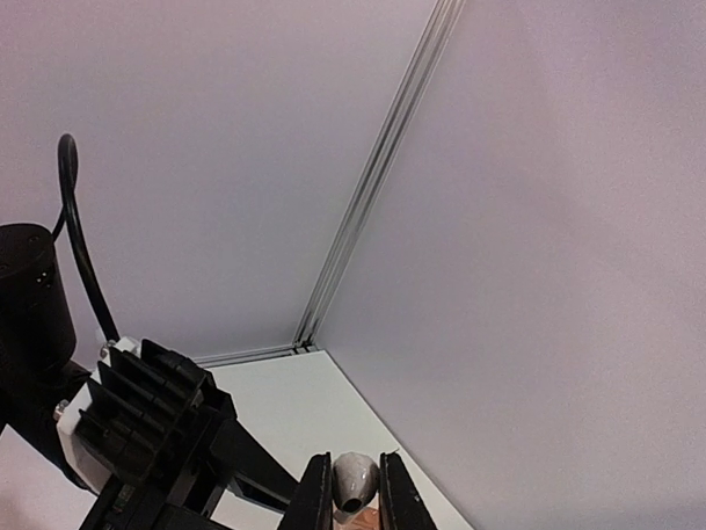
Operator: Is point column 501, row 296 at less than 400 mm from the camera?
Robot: no
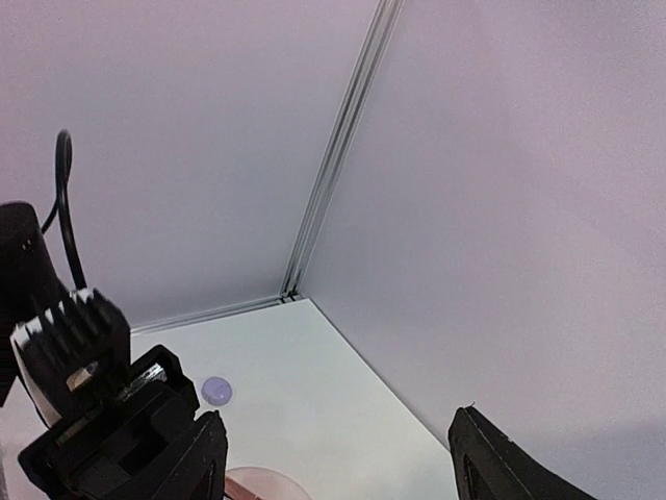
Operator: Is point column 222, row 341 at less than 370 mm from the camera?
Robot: no
